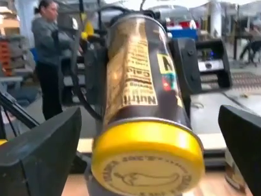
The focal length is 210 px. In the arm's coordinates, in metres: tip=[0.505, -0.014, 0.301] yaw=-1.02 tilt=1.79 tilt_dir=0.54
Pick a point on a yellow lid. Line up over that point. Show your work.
Yellow lid: at (146, 152)
Spot straight below the gripper: (147, 115)
Offset right in the picture ~ -0.004 m
Offset up in the picture ~ -0.033 m
Picture right, in the arm's axes = (cos(yaw), sin(yaw)) = (cos(-1.02), sin(-1.02)) = (0.523, -0.852)
Picture up, in the arm's axes = (-sin(yaw), cos(yaw)) = (0.852, 0.523)
Move = offset right * picture right + offset up * picture up = -0.004 * (0.523, -0.852) + (-0.033) * (0.852, 0.523) = (-0.030, -0.014) m
Goal = tip + move = (0.505, -0.014) + (-0.030, -0.014) = (0.475, -0.028) m
Distance to move = sqrt((-0.030)**2 + (-0.014)**2) = 0.033 m
Lined up to begin with (within 0.02 m)? 0.033 >= 0.02, so no
